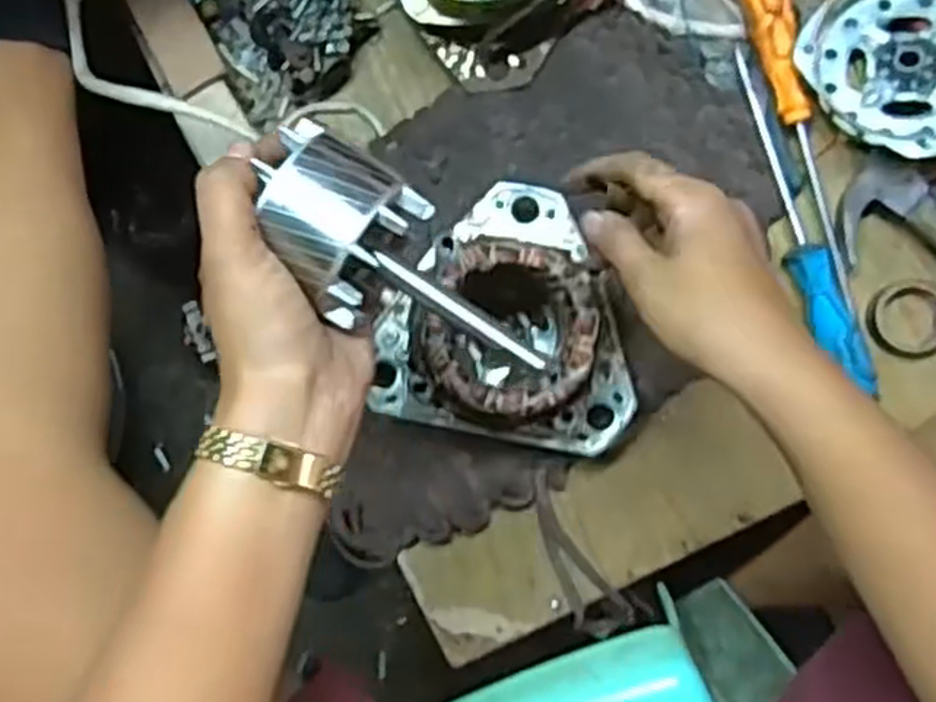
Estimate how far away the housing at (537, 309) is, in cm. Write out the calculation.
Endpoints: (508, 180), (508, 442)
Real size ≈ 16.3 cm
Size in the image = 442 − 180 = 262 px
Focal length ≈ 930 px
Depth = focal length × real size / size in the image = 930 × 16.3 / 262 = 57.9 cm
